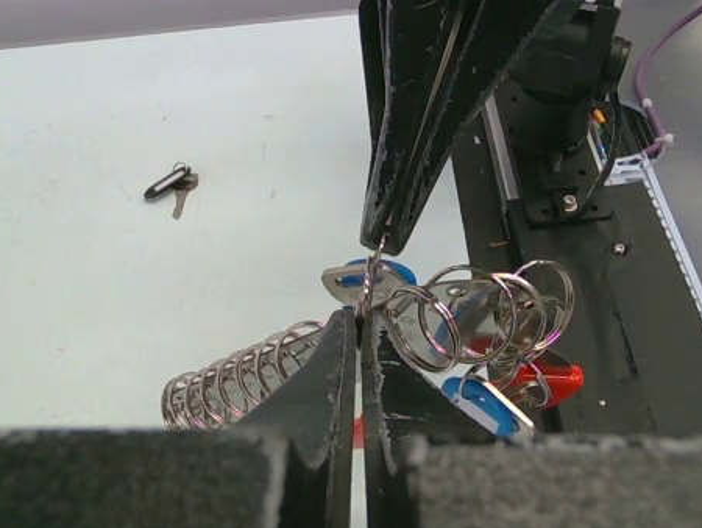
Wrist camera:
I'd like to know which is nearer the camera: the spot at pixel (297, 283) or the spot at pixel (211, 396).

the spot at pixel (211, 396)

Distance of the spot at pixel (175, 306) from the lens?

48.9 centimeters

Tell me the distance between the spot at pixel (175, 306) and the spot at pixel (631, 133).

42.7 centimeters

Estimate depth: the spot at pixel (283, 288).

48.9 centimeters

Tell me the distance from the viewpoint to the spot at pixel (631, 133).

54.5 centimeters

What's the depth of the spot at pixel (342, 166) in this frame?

56.1 centimeters

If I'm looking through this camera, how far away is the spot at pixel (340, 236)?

51.3 centimeters

